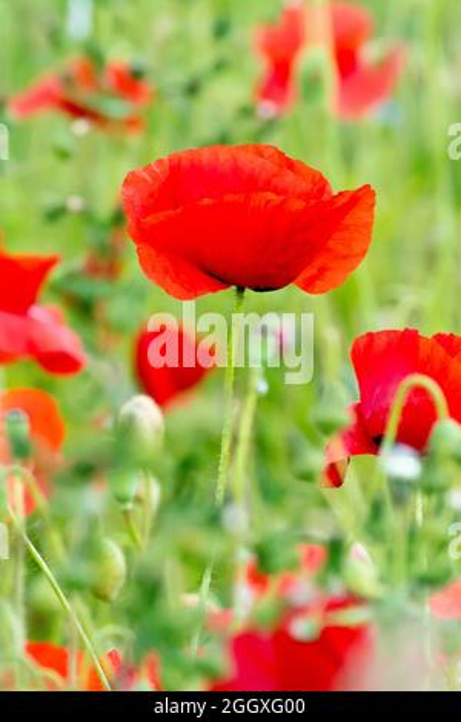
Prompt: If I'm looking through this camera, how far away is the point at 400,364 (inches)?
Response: 31.7 inches

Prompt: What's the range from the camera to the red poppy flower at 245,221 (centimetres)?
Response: 79.4 centimetres

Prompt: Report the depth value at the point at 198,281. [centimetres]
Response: 81.6 centimetres

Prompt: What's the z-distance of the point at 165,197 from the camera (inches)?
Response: 31.8 inches

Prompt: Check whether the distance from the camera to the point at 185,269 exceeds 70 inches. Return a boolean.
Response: false

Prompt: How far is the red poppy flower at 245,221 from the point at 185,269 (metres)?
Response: 0.028 metres

